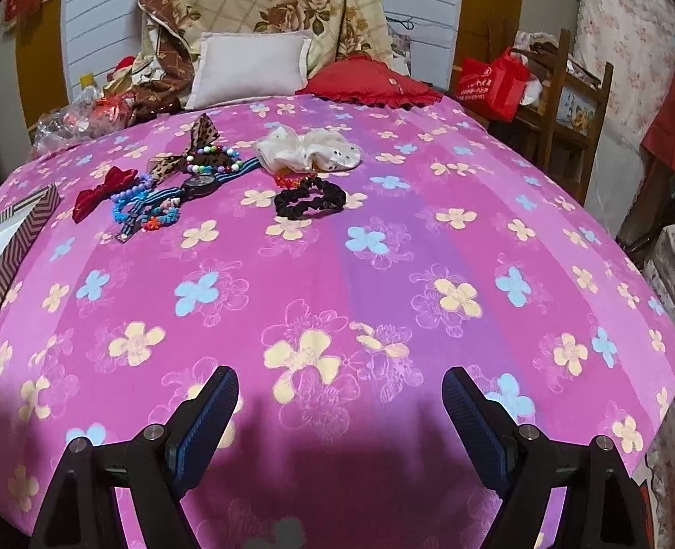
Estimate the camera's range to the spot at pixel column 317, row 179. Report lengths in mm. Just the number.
300
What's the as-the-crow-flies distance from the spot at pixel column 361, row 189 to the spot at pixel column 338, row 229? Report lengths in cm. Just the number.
8.4
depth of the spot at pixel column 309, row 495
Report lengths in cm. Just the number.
11.3
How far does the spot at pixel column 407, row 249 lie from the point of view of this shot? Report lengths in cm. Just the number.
25.0
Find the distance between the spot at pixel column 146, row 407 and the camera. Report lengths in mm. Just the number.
136
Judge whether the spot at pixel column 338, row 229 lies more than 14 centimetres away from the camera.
yes
